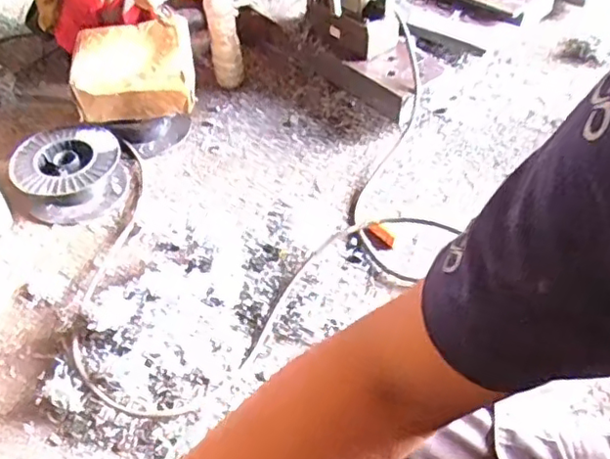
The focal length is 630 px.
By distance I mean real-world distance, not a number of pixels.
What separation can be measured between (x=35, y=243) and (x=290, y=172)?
668mm

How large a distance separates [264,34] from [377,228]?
0.875 meters

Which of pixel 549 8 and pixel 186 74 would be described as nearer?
pixel 186 74

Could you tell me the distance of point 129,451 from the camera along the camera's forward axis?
3.677ft

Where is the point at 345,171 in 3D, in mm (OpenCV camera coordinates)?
(108, -153, 1706)

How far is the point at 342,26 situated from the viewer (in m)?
1.803

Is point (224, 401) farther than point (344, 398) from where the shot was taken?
Yes

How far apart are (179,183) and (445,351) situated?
4.679 ft

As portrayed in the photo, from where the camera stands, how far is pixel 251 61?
194.1cm

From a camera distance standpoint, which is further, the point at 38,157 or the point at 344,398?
the point at 38,157

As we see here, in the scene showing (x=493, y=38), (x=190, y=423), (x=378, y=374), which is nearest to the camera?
(x=378, y=374)

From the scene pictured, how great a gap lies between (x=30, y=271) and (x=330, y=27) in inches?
41.22

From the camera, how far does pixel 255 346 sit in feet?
4.229

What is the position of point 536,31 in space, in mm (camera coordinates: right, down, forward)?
(747, -635, 2103)

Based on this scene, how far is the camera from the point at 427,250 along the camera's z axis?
1.490m

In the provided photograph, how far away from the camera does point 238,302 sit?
1.341m

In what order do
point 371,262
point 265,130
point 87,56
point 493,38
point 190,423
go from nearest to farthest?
point 190,423 < point 371,262 < point 87,56 < point 265,130 < point 493,38

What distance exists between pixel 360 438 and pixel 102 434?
90.2 cm

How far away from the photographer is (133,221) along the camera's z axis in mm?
1549

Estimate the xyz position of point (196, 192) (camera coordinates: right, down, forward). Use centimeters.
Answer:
(-28.2, -9.5, 163.6)

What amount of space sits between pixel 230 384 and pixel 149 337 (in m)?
0.188

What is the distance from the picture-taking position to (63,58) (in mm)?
2049

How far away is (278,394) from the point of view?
0.385 metres
